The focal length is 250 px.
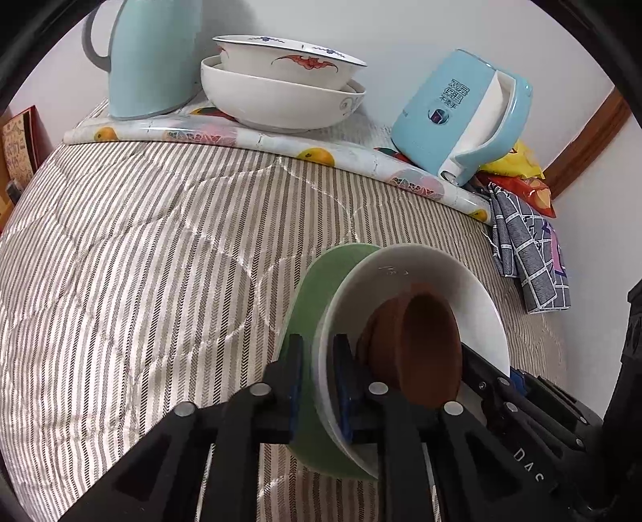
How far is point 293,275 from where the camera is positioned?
177mm

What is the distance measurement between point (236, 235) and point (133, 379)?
12.6 cm

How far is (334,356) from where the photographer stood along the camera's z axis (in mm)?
93

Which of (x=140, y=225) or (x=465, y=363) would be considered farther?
(x=140, y=225)

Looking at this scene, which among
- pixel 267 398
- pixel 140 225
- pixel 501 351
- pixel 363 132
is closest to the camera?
pixel 267 398

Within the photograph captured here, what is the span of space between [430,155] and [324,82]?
0.572 feet

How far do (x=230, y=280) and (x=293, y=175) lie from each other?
12.5cm

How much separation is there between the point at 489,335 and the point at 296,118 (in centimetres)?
23.6

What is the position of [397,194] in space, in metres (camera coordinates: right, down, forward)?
(0.094, -0.098, 0.263)

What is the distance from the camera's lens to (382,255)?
0.115 m

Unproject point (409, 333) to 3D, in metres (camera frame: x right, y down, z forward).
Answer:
(0.050, 0.030, 0.125)

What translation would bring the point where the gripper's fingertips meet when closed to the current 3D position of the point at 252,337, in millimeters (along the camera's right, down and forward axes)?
(-41, 2, 19)

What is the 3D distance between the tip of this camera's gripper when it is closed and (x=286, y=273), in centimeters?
6.3

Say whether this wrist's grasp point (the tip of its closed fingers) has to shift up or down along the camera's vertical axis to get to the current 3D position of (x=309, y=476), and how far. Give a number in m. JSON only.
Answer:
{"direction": "down", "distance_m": 0.089}

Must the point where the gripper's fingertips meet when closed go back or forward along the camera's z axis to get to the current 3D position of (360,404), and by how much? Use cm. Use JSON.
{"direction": "back", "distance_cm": 5.7}

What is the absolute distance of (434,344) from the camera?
125 mm

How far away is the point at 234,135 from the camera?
0.199 meters

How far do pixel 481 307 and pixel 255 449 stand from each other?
14.2 centimetres

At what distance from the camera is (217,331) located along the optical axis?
143 mm

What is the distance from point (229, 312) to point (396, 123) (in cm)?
33.7

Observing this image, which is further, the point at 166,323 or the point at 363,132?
the point at 363,132

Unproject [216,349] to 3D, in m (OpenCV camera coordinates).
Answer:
(-0.062, 0.044, 0.139)

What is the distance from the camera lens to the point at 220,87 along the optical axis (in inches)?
6.33

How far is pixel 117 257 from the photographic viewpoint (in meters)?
0.137

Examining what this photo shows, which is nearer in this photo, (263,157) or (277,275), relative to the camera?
(277,275)

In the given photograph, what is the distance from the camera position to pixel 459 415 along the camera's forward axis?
0.061m

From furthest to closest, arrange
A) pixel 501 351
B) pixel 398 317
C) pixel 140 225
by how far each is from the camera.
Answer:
1. pixel 140 225
2. pixel 501 351
3. pixel 398 317
